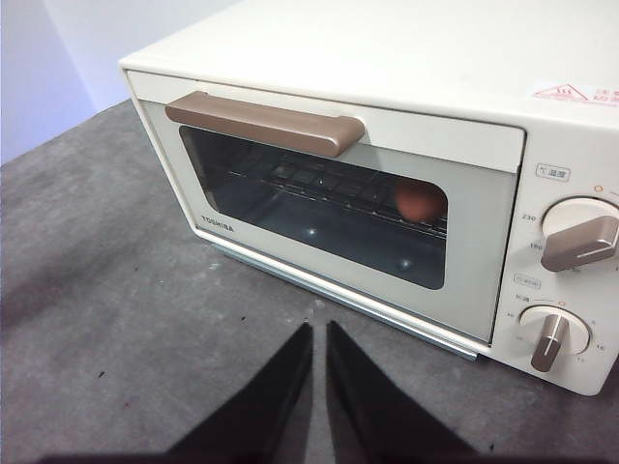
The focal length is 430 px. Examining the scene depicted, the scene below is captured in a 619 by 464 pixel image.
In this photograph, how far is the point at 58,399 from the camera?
0.349 meters

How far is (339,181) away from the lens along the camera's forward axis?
1.435 feet

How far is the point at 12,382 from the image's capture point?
1.207 ft

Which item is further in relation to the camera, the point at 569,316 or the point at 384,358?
the point at 384,358

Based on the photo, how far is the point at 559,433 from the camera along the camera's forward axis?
277 millimetres

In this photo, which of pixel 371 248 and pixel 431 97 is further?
pixel 371 248

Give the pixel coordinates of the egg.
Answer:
(418, 202)

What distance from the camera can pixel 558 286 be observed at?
0.226 m

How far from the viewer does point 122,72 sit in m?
0.335

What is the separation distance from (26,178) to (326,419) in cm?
58.9

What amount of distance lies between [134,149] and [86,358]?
0.377 metres

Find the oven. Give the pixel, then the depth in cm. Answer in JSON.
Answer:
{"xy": [406, 87], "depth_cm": 22.1}

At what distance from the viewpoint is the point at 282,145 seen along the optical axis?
242 millimetres

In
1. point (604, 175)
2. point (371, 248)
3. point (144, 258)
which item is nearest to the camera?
point (604, 175)

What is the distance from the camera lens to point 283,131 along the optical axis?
0.773 ft

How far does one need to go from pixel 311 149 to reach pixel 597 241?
0.137 metres

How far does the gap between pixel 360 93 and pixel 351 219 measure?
0.212 metres

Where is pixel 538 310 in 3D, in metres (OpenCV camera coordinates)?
(0.122, 0.044, 0.242)

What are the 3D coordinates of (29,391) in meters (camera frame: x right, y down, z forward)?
(-0.236, 0.132, 0.359)
